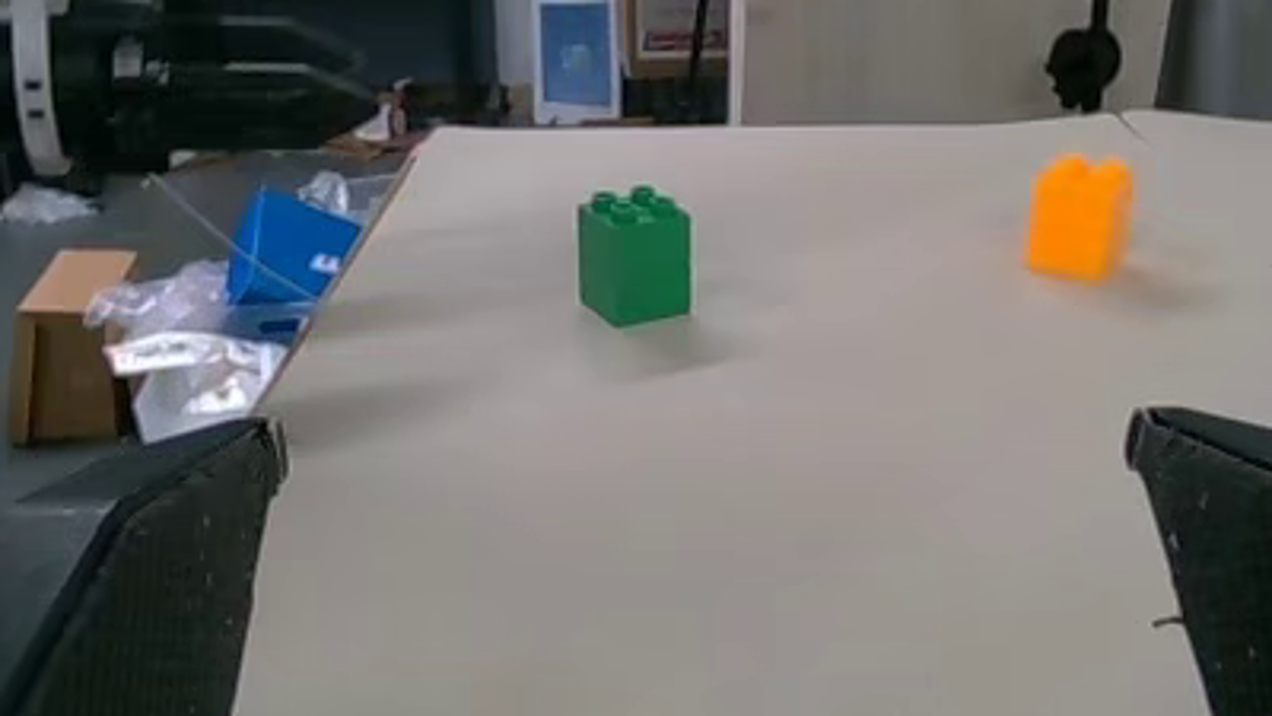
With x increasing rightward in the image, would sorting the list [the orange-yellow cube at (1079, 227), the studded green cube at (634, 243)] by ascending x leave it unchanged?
no
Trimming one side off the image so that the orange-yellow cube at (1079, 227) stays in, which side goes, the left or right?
left
